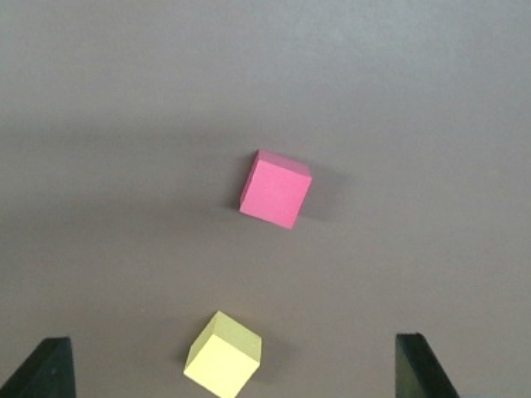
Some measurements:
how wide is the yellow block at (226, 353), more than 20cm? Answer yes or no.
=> No
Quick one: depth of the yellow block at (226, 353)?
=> Approx. 59.7cm
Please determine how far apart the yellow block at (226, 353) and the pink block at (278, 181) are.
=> Approx. 20.1cm
